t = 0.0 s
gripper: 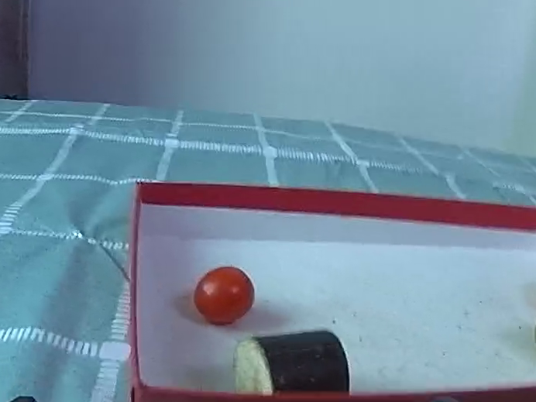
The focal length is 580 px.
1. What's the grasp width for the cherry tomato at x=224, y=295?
Somewhere near 0.029m.
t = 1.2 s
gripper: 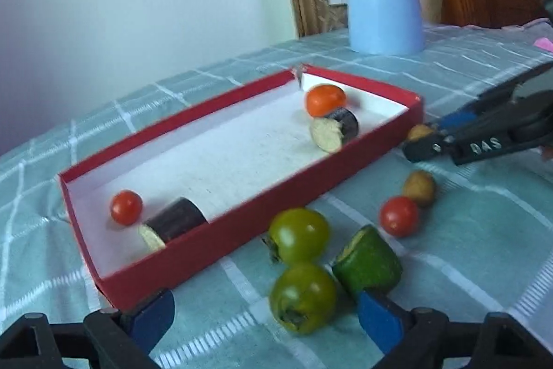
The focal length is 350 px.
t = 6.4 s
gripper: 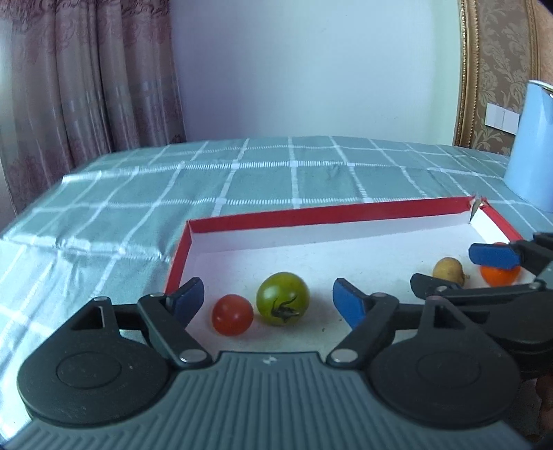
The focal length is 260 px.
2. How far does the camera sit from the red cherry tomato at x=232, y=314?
0.149m, roughly.
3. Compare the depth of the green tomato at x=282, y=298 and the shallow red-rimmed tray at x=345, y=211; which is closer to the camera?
It looks like the green tomato is nearer.
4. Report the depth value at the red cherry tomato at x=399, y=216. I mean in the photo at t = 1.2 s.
Roughly 0.201m.
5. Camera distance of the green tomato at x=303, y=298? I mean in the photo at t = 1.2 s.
About 0.156m from the camera.
